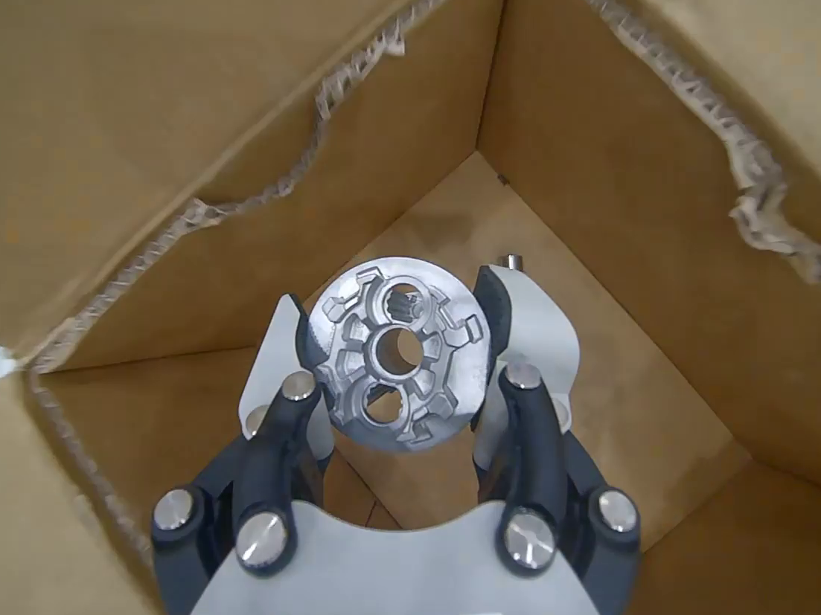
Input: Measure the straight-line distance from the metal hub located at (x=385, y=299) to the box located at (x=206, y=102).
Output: Around 7.9cm.
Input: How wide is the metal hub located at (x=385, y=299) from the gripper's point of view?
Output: Roughly 5.2cm.
